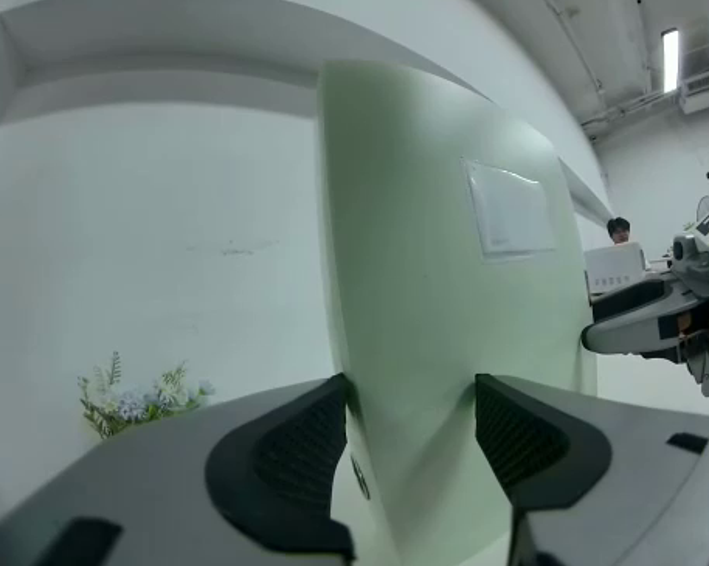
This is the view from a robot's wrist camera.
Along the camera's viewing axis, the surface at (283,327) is 39.0 cm out.
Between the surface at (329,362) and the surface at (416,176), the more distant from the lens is the surface at (329,362).
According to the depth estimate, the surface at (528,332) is 11.8 cm from the camera.
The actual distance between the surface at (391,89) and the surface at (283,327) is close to 36.3 cm.
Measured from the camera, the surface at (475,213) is 11.3 cm away.
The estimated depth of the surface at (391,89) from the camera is 10.8 cm.
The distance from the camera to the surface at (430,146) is 11.0 cm.
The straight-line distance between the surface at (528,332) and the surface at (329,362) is 34.9 cm.
